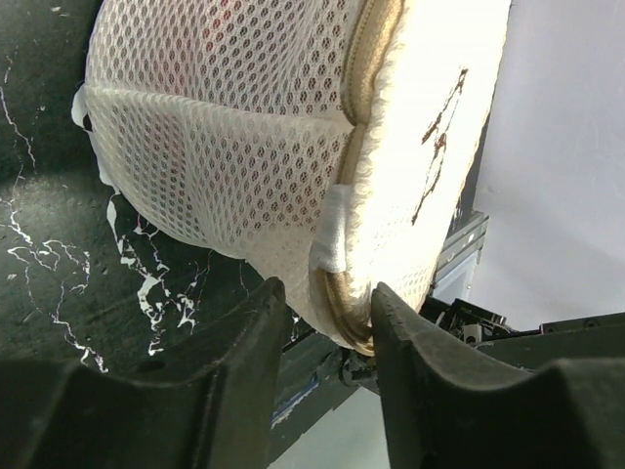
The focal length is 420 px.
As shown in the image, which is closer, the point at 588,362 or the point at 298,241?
the point at 588,362

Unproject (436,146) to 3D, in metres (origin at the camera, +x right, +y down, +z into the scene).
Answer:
(0.044, -0.031, 0.147)

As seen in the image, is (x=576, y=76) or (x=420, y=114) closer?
(x=420, y=114)

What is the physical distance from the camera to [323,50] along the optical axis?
0.405 feet

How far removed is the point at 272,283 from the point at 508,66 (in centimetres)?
59.5

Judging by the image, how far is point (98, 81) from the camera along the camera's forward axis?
0.581 feet

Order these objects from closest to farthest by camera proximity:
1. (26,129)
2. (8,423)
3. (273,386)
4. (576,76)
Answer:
(8,423)
(273,386)
(26,129)
(576,76)

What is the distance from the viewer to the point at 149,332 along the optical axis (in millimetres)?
249

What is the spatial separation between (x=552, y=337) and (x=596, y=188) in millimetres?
498

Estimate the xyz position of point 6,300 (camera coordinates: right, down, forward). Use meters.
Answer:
(-0.132, 0.029, 0.187)

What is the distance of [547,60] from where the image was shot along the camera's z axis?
557mm

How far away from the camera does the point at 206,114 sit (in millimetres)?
149

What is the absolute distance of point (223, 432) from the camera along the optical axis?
6.9 cm

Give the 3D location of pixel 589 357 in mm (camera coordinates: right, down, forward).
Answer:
(115, 51, 167)

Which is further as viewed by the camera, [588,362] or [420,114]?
[420,114]

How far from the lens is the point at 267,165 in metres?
0.140

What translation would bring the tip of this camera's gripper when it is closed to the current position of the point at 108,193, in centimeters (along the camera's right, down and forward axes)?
(-10.3, -3.9, 5.9)

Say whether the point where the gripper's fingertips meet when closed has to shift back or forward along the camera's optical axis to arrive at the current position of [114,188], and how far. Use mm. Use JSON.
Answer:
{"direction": "forward", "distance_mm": 60}

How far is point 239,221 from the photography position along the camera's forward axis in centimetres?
15.6

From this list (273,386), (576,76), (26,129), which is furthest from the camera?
(576,76)

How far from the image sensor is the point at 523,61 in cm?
57.6

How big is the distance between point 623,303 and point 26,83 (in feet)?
2.354

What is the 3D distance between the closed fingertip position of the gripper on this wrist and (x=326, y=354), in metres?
0.290

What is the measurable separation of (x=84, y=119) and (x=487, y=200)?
0.618 metres

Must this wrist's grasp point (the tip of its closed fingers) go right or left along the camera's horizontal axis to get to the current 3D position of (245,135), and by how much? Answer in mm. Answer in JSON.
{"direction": "left", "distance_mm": 27}

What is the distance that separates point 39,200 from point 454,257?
0.565 meters

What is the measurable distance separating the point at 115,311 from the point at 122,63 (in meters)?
0.126
